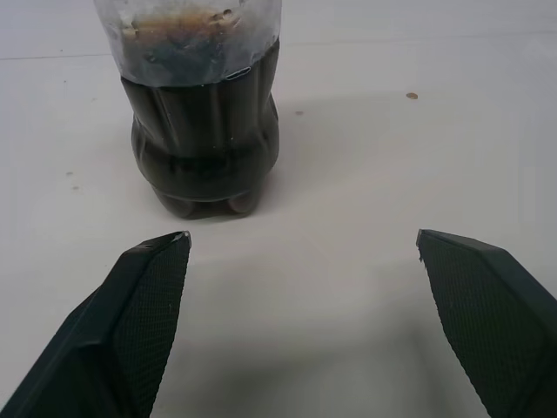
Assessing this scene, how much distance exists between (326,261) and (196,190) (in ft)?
0.187

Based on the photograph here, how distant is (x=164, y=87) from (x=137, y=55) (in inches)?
0.44

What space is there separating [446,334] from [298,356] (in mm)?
46

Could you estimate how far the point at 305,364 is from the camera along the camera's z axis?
0.359ft

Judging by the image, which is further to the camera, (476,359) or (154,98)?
(154,98)

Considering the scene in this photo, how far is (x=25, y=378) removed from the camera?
0.056 meters

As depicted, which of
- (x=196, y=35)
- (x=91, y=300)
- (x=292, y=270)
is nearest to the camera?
(x=91, y=300)

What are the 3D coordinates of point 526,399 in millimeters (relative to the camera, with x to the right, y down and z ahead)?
(45, 34, 62)

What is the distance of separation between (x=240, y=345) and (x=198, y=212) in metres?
0.062

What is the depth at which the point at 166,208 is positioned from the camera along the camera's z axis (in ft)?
0.482

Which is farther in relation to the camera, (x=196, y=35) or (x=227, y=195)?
(x=227, y=195)

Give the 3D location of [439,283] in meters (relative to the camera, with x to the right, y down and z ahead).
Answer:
(0.042, 0.019, 0.090)

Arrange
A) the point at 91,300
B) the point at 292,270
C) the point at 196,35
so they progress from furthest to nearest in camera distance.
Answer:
the point at 292,270 > the point at 196,35 > the point at 91,300

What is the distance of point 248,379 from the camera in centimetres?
10.2

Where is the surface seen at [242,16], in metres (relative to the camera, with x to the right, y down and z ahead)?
(-0.010, -0.055, 0.096)

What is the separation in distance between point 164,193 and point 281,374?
79mm

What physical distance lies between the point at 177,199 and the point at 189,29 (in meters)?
0.065

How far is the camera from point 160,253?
3.12 inches

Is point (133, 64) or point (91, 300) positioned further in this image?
point (133, 64)

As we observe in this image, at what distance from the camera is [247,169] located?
13.4 centimetres

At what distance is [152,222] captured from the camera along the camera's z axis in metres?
0.145

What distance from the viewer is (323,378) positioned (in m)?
0.108

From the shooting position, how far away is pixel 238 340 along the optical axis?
10.8cm
